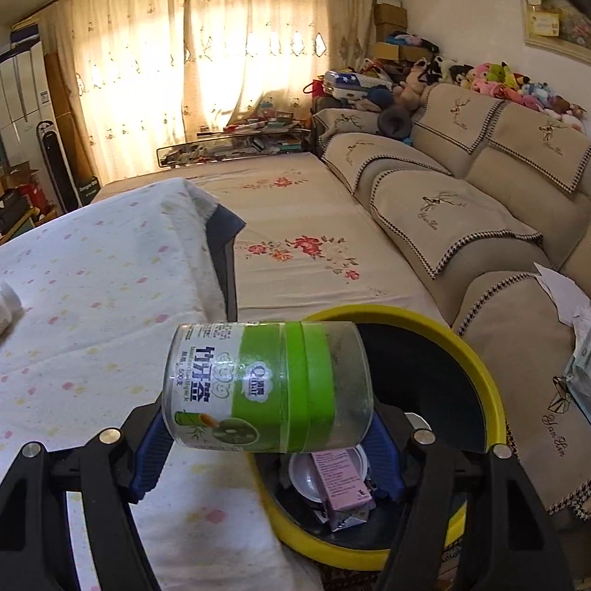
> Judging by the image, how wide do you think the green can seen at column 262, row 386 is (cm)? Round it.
~5 cm
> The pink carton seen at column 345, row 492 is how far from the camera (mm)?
~225 mm
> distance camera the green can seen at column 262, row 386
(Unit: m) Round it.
~0.09 m
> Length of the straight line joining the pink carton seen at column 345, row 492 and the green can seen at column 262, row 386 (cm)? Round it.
~22 cm
